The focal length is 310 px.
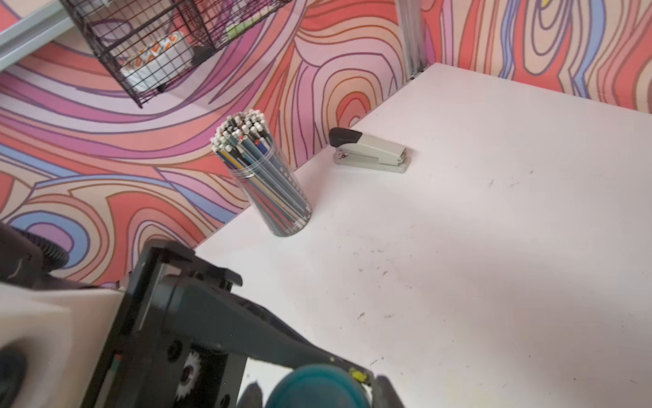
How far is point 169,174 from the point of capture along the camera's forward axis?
1.970 feet

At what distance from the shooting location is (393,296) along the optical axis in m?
0.397

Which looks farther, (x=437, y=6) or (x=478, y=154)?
(x=437, y=6)

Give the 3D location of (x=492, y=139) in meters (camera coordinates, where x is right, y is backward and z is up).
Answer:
(0.265, -0.507, 0.095)

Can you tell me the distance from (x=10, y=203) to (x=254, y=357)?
61.3cm

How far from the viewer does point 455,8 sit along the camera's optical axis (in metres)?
0.610

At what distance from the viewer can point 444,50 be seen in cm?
68.2

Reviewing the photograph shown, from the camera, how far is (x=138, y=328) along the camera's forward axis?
0.125m

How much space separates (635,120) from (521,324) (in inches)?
12.86

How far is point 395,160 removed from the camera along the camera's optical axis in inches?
20.49

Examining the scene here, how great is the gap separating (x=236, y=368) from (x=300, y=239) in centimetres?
36.1

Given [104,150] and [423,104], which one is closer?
[104,150]

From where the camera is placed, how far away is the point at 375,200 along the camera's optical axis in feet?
1.686

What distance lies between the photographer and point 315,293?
442 millimetres

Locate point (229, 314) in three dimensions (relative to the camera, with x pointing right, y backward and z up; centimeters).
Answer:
(-3.8, -12.0, -4.0)

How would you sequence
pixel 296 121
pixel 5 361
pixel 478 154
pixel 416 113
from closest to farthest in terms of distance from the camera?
1. pixel 5 361
2. pixel 478 154
3. pixel 416 113
4. pixel 296 121

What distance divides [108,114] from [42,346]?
0.553m

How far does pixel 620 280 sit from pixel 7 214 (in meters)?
0.837

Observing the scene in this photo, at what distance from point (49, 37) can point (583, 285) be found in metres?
0.710

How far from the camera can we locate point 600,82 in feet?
1.561

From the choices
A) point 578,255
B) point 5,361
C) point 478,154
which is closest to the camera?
point 5,361

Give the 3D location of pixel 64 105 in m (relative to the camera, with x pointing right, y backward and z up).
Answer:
(-0.402, -0.478, 0.140)

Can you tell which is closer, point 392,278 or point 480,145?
point 392,278
